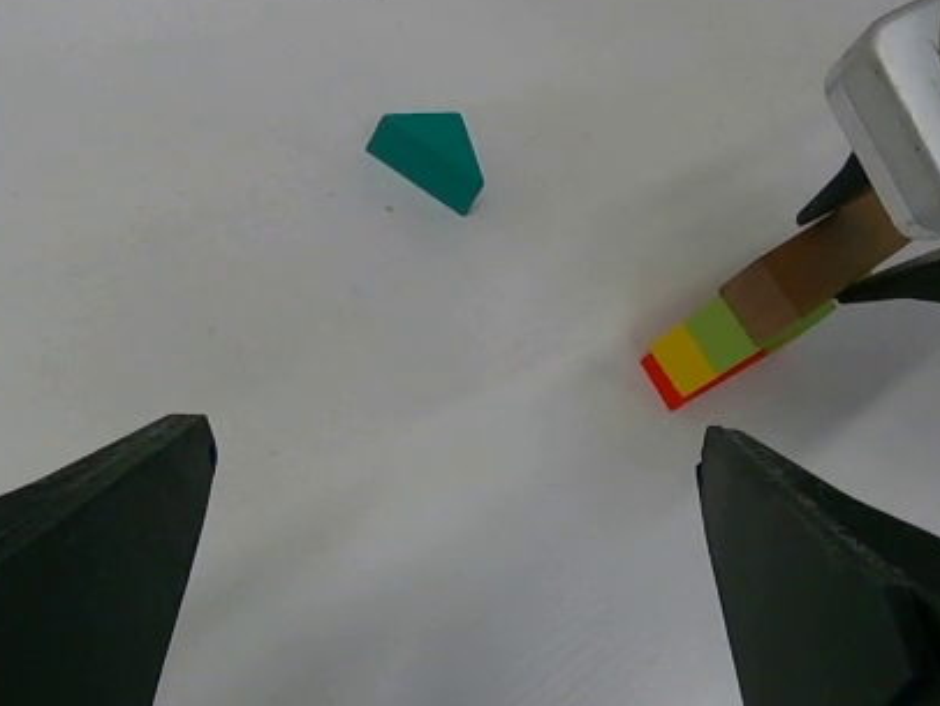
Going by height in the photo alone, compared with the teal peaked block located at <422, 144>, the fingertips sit lower.
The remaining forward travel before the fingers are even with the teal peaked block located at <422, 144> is 20.0 cm.
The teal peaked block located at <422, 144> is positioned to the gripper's left.
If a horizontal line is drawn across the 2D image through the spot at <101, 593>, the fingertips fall above it.
